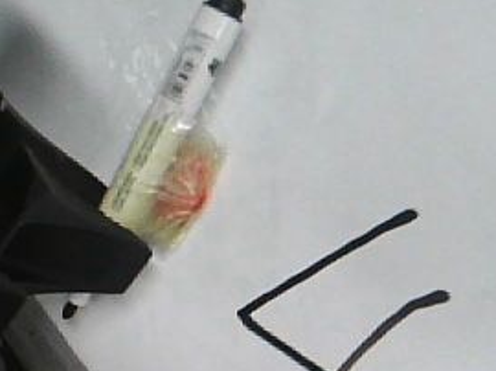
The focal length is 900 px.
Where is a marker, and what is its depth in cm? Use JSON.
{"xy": [214, 28], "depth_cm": 30.4}
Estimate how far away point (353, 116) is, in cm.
30.0
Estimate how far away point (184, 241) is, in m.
0.329
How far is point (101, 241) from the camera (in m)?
0.286
